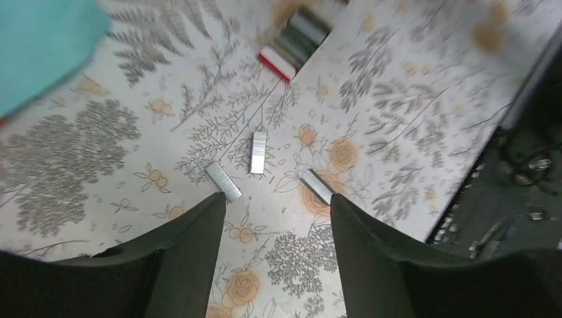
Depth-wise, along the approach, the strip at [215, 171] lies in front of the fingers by 6.6 cm.
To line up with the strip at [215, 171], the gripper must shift left.
